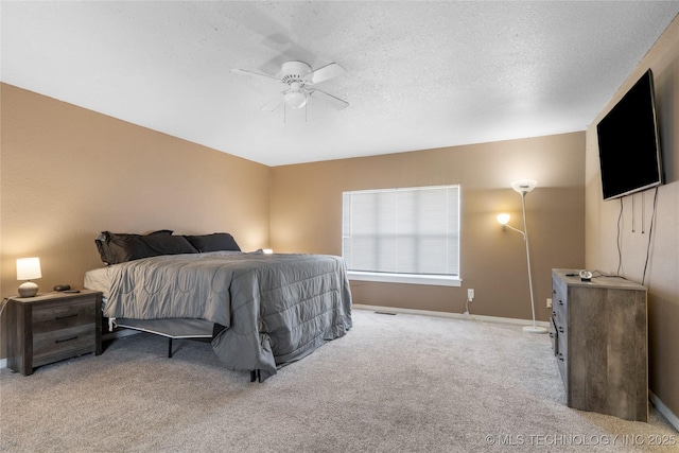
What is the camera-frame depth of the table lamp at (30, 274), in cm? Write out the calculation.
Edges: (27, 257), (30, 297)
Physical span parallel to the image plane ≈ 32.4 cm
Apparent span = √((30 − 27)² + (297 − 257)²) = 40 px
Focal length ≈ 330 px
Depth = focal length × physical span ÷ apparent span = 330 × 32.4 ÷ 40 = 267.3 cm
